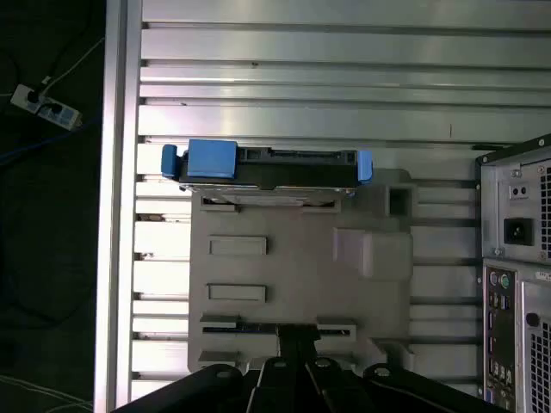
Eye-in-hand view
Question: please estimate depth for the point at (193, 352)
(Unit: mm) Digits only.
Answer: 333

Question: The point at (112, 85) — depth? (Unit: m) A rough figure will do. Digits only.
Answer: 0.35

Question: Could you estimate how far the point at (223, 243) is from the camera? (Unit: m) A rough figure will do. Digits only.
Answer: 0.33

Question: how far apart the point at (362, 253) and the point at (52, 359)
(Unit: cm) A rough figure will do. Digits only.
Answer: 135

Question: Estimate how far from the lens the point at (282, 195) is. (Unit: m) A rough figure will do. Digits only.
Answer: 0.23

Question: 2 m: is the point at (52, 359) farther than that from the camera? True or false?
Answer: False.

